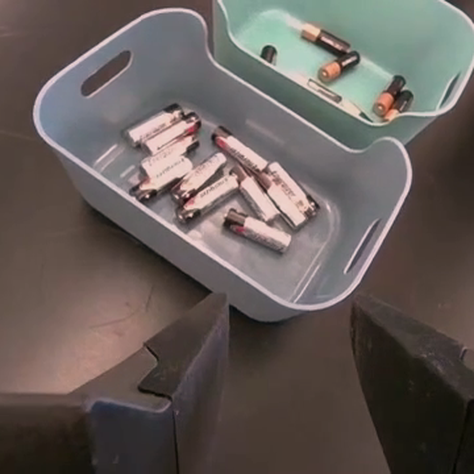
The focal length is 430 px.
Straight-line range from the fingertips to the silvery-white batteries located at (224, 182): 8.6 inches.
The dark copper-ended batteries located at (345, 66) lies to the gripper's right.
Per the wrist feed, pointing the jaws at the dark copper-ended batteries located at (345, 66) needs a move up.
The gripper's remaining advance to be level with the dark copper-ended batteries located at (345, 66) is 13.3 inches.
